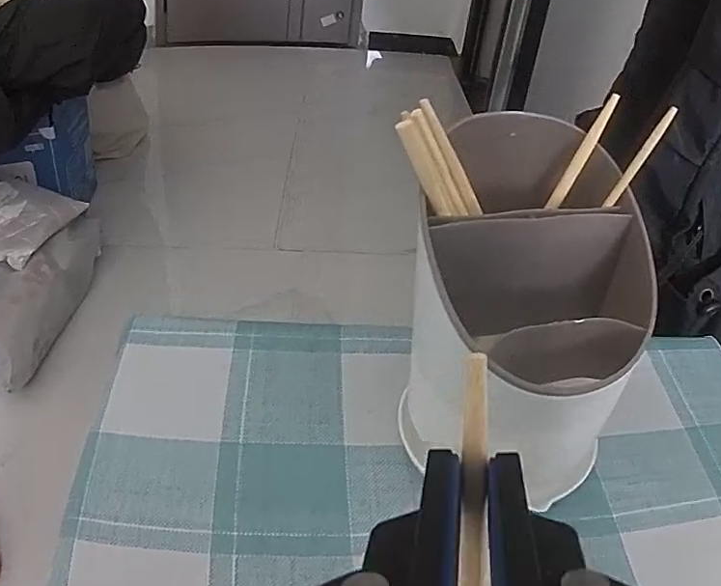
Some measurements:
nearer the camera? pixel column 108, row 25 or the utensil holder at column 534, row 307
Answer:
the utensil holder at column 534, row 307
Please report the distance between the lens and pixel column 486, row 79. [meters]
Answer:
1.99 meters
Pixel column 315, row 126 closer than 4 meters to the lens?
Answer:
yep
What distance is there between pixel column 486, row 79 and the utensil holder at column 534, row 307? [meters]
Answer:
1.90 meters
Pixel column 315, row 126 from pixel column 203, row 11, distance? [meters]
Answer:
1.03 meters
